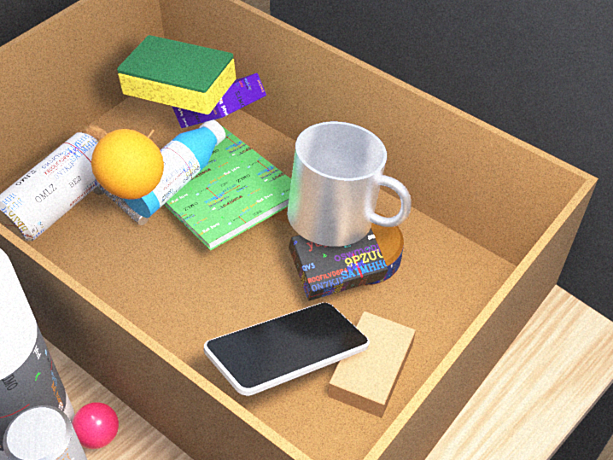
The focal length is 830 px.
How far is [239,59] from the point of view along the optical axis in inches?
40.35

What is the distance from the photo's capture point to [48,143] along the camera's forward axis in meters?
1.029

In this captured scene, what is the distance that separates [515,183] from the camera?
850mm

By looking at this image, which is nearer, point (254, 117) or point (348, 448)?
point (348, 448)

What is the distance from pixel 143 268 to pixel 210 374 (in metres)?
0.158

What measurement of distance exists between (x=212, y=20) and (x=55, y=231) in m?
0.317

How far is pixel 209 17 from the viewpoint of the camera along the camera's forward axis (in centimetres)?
101.2

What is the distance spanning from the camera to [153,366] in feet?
2.246

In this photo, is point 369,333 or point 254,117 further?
point 254,117

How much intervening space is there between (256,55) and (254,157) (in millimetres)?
125

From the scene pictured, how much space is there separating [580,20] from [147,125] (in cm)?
54.1

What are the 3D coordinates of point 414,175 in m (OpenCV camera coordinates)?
(0.124, -0.063, 0.945)

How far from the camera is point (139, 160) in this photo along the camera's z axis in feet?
2.760

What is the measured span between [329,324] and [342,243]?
8.3cm

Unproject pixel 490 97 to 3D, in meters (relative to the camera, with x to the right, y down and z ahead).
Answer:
(0.234, -0.168, 1.048)

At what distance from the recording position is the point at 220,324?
87.5cm

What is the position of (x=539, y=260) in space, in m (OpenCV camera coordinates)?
(0.210, 0.028, 0.745)

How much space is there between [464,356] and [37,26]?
0.600 m

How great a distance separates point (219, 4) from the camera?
3.226ft

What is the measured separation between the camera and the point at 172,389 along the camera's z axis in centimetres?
68.9
